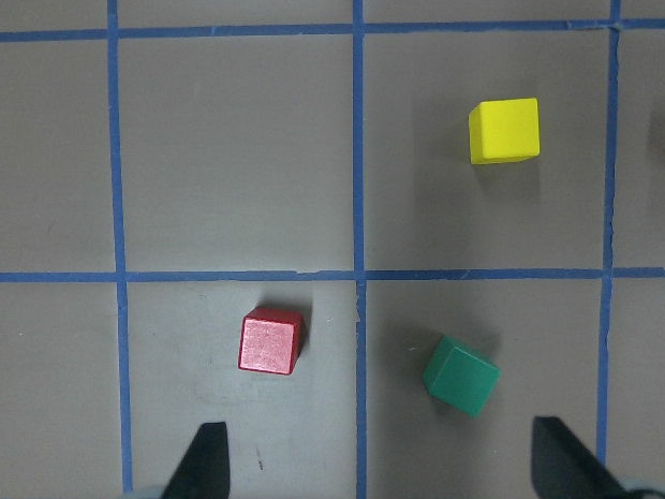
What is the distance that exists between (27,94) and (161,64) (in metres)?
0.139

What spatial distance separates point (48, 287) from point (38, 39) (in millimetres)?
248

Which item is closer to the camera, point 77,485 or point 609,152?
point 609,152

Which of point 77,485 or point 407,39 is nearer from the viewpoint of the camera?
point 407,39

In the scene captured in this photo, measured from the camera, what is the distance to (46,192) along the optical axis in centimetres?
50.3

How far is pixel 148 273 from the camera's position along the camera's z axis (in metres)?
0.504

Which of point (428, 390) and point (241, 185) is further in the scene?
point (241, 185)

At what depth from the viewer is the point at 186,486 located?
11.3cm

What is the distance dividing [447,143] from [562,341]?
228mm

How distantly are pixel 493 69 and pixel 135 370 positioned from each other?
0.468 metres

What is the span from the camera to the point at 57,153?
1.641 ft

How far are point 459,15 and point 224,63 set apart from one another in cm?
23.3

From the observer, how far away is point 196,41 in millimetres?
488

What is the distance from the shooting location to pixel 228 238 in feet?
1.638

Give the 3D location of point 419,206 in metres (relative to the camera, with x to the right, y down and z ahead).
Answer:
(0.086, -0.042, 0.489)

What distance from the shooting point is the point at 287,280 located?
0.500 metres

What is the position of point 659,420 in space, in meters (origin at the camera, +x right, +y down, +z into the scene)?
(0.329, 0.172, 0.493)

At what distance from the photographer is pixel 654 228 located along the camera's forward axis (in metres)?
0.481

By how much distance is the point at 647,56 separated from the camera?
471 millimetres

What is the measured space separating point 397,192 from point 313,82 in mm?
136

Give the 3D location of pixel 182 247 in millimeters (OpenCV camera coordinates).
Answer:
(-150, -2, 501)
